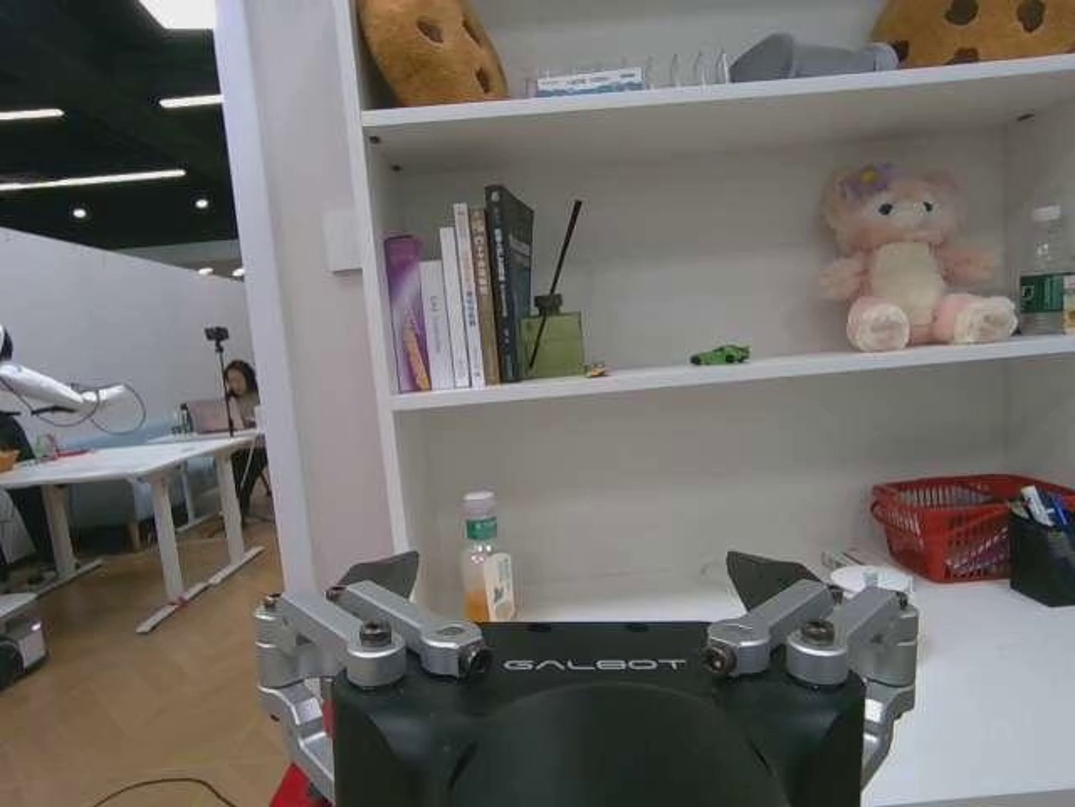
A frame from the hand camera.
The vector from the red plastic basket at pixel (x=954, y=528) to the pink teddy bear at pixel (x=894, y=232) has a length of 0.43 metres.
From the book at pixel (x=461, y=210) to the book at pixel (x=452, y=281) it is 0.09 metres.
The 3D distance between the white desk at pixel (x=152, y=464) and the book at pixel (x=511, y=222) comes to 2.84 metres.
